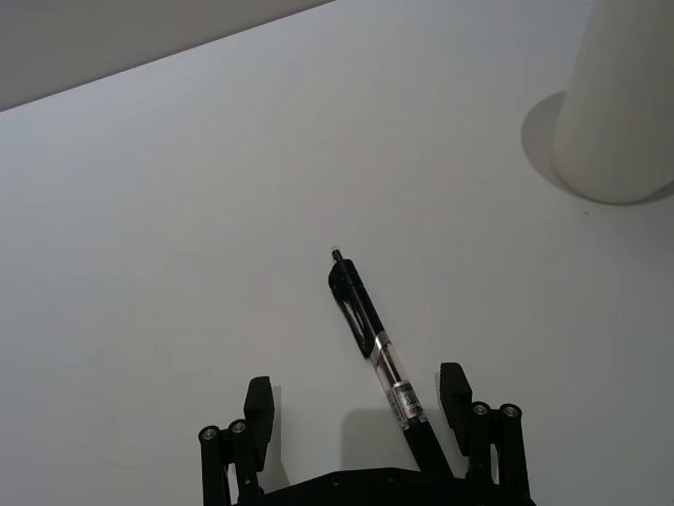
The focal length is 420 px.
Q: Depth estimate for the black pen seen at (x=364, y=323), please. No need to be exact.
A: 190 millimeters
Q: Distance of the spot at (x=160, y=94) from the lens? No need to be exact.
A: 295 millimeters
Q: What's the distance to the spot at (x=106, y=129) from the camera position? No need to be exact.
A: 280 millimeters
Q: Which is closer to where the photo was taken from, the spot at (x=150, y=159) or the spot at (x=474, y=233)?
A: the spot at (x=474, y=233)
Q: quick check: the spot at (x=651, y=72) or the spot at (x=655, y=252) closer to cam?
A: the spot at (x=651, y=72)
